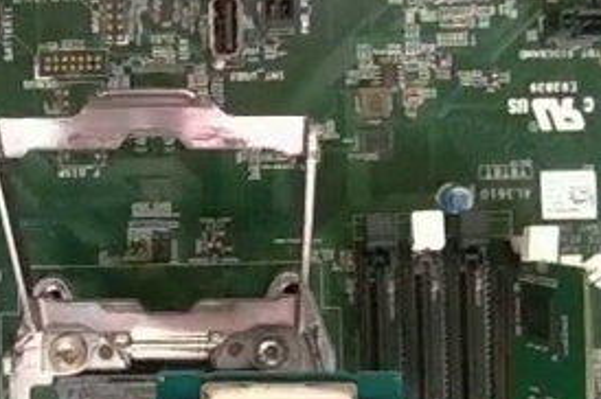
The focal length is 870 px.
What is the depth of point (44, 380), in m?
0.201
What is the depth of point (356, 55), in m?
0.207
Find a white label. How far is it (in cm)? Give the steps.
Location: (569, 189)
Edges: (540, 195), (595, 195)
Size in pixels = 595 − 540 = 55 px
Physical size ≈ 1.3 cm
Depth = focal length × physical size / size in pixels = 870 × 1.3 / 55 = 20.6 cm
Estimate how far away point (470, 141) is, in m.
0.206
